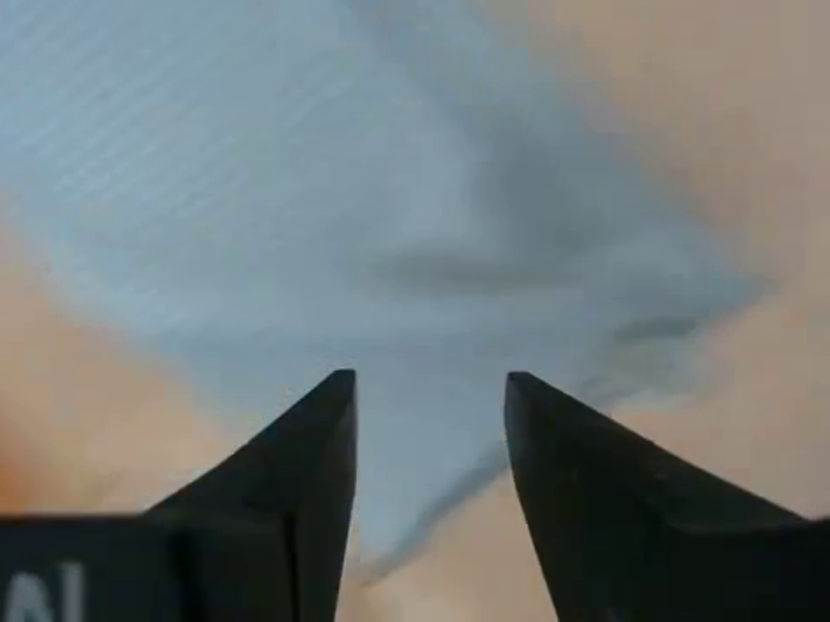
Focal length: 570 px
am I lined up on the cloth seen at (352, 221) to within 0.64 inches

no

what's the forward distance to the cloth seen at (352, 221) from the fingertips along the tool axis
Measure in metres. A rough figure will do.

Estimated 0.13 metres.

